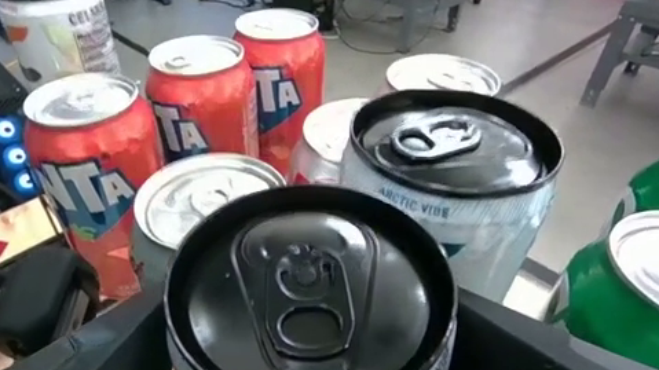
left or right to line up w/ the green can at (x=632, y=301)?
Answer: right
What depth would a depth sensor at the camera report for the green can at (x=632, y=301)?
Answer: about 4.8 inches
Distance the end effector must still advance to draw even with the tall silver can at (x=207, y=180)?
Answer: about 2.5 inches
